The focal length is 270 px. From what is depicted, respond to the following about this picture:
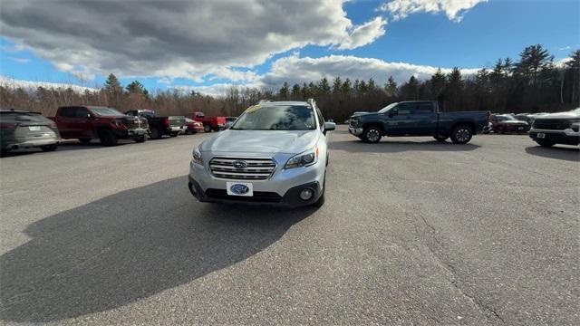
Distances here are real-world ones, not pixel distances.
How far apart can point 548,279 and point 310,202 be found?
7.75 ft

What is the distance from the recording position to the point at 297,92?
74.8 m

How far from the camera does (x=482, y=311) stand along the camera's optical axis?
2027mm

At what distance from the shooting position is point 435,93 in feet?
196

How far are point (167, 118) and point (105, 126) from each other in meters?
4.97

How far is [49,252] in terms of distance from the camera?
9.53 ft

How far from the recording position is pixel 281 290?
7.54 ft

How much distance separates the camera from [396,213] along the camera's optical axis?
403 cm

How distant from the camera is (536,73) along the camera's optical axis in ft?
192

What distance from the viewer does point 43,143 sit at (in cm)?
1026

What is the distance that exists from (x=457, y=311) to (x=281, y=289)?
137 centimetres

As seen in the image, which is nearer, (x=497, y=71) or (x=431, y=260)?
(x=431, y=260)

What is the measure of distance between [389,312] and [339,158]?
6.90m

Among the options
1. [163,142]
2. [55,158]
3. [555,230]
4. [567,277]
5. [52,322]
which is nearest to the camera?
[52,322]

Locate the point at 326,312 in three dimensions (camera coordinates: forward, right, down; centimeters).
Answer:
(204, 28, 114)

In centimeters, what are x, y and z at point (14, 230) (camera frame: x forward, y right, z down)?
(345, -354, 87)

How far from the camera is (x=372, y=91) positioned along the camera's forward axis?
64438 mm

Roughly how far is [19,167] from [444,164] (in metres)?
12.1

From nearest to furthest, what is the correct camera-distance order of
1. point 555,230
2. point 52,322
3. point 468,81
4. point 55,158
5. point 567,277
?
1. point 52,322
2. point 567,277
3. point 555,230
4. point 55,158
5. point 468,81

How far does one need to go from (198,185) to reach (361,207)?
8.13 ft

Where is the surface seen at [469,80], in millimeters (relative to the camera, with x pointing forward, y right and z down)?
(60281, 40331, -18591)

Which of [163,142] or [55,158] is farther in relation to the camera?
[163,142]
